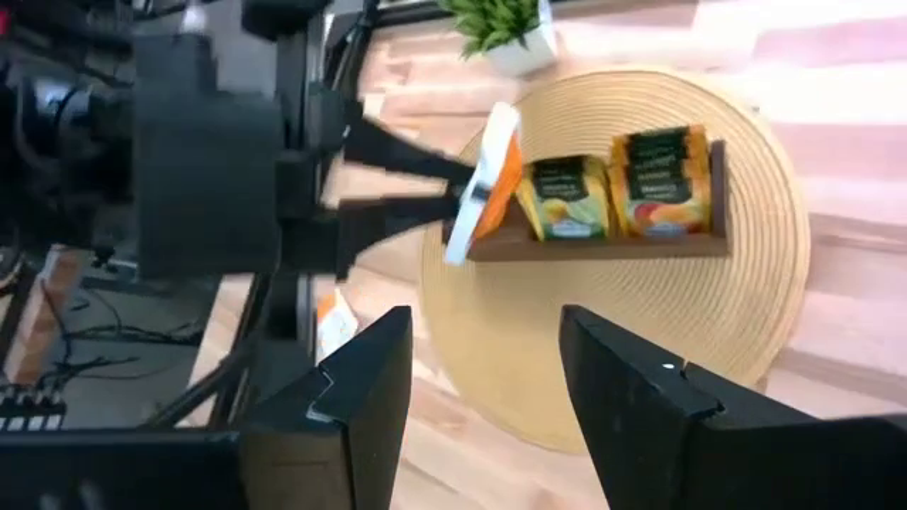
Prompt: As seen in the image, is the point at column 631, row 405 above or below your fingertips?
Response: Below

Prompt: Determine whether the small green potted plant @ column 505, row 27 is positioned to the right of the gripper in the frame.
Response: Yep

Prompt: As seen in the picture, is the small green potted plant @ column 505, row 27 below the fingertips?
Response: Nope

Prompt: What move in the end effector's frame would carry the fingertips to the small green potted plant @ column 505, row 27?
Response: Right by 39 mm, up by 100 mm, forward by 382 mm

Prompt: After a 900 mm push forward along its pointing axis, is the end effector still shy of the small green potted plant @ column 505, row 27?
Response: Nope

